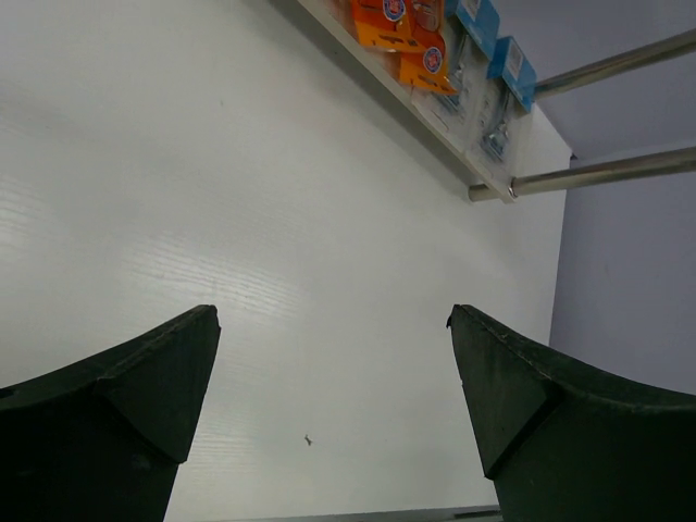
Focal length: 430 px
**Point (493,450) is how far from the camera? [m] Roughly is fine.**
0.11

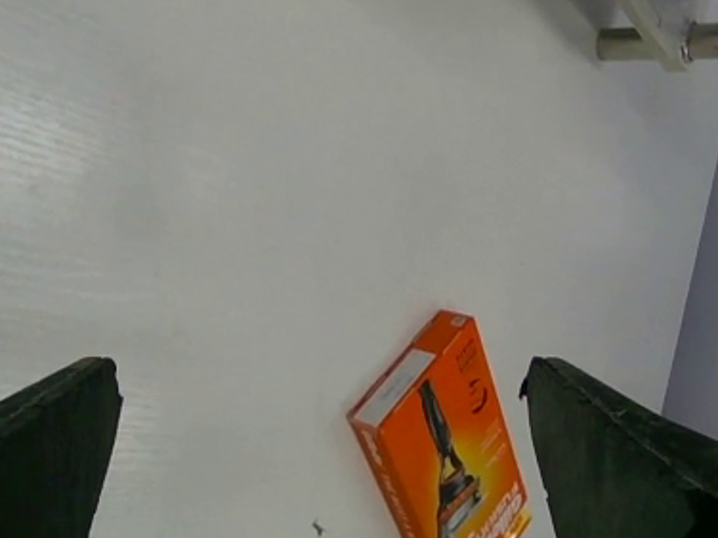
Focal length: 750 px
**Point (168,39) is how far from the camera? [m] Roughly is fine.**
0.29

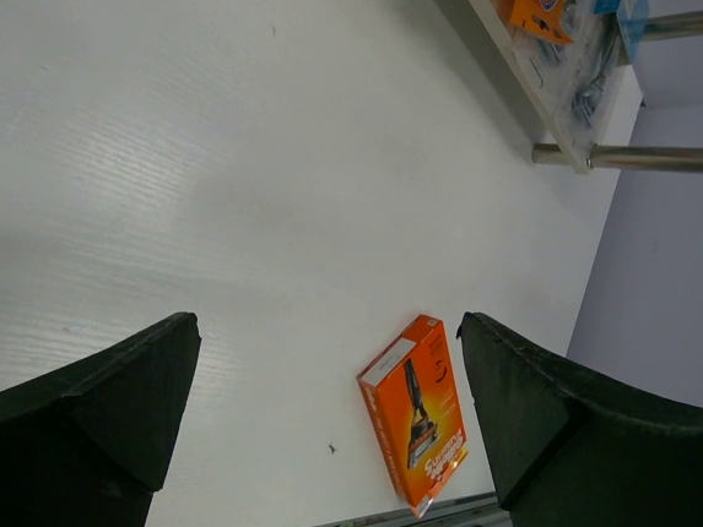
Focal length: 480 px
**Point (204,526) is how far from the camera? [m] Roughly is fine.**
0.32

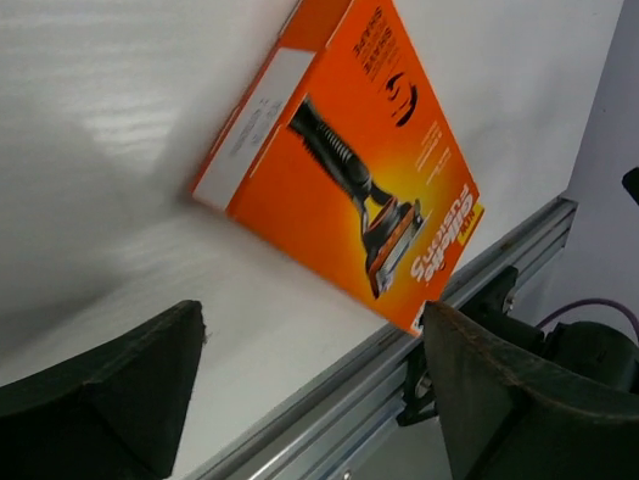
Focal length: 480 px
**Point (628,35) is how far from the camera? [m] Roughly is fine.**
0.53

